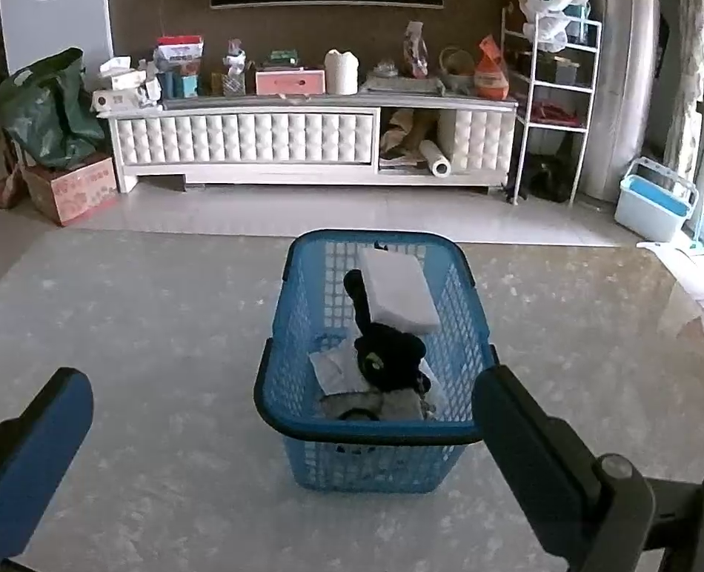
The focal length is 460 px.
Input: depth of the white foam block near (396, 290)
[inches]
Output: 14.6 in
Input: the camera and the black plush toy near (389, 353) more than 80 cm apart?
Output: no
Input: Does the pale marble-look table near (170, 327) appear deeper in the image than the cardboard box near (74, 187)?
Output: no
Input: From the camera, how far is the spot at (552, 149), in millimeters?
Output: 1825 mm
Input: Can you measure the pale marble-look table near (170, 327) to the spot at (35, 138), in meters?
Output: 1.359 m
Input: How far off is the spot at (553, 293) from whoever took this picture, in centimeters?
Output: 60.4 cm
